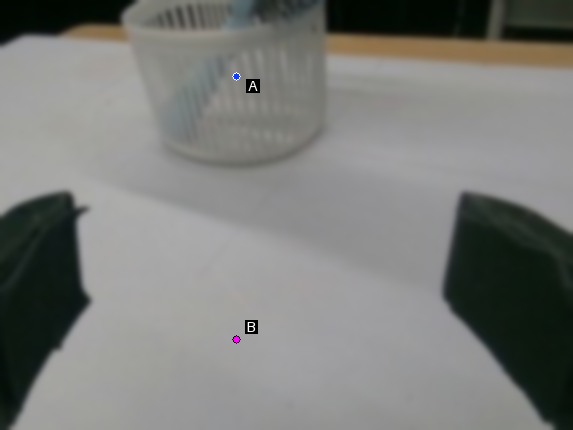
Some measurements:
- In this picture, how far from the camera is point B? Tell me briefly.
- Its depth is about 22.3 centimeters.
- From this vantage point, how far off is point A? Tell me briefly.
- 28.3 centimeters from the camera.
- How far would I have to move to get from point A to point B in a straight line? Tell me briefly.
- 14.8 centimeters or so.
